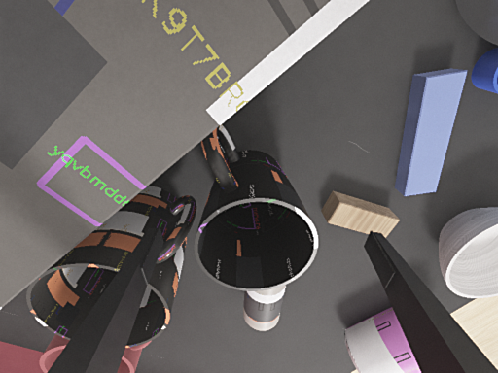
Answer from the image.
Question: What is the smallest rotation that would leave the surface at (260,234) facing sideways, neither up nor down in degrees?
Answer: 5

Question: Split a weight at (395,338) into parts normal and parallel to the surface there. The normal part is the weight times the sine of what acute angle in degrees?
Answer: 18

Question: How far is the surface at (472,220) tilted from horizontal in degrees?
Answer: 61

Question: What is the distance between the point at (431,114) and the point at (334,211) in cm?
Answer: 11

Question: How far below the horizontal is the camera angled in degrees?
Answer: 61

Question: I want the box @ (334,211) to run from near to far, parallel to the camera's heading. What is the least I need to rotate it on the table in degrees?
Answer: 66

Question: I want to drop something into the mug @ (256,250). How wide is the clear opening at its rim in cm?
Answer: 7

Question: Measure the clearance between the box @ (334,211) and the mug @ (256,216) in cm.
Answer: 5

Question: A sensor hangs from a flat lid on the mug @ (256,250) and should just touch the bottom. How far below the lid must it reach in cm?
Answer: 9

